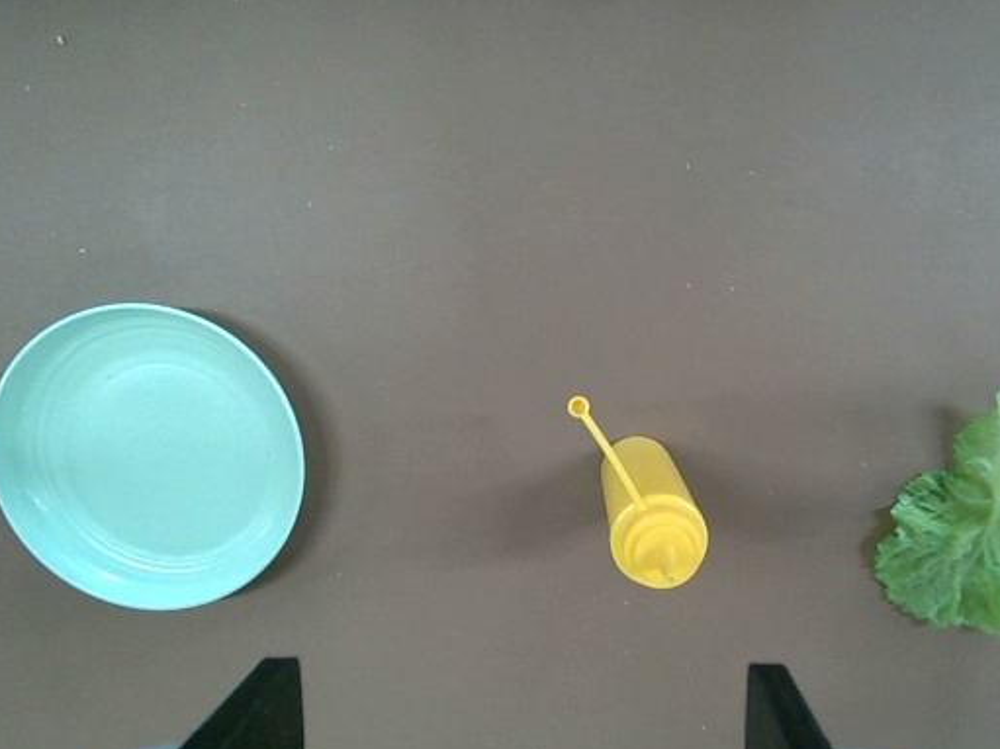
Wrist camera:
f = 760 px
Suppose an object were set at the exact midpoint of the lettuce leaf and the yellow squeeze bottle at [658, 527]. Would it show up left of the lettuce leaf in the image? yes
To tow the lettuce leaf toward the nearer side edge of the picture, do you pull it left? no
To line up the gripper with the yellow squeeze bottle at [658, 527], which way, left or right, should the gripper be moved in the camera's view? right
